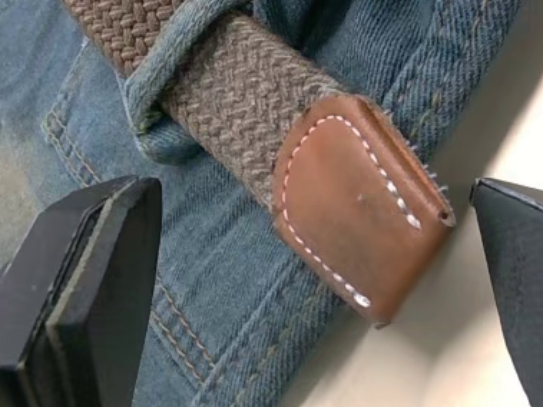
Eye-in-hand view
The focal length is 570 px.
Estimate depth: point (258, 108).
A: 4.4 centimeters
B: 10.8 centimeters
C: 16.9 centimeters
D: 6.9 centimeters
=> B
Camera-to-point (502, 394) range?
A: 9.2 centimeters
B: 4.2 centimeters
=> A
Point (3, 308) vs point (277, 22): is the first one nearer the camera?
A: No
B: Yes
=> B
I'm wondering how far point (502, 394) is from point (83, 275).
A: 14.3 centimeters
B: 6.9 centimeters
=> B
Which of point (325, 288) and point (83, 275) is at the greater distance from the camera?
A: point (83, 275)
B: point (325, 288)
=> B
Give me the range from the camera to point (265, 254).
A: 12.4 centimeters
B: 1.7 centimeters
C: 3.3 centimeters
D: 6.4 centimeters
=> A
How far apart are point (258, 108) and point (277, 22) in real space, point to point?
A: 4.4 centimeters
B: 8.7 centimeters
C: 2.2 centimeters
=> C
How much distance lies between point (265, 254) and point (325, 288), point to point (cm)?
=> 1.8 centimeters
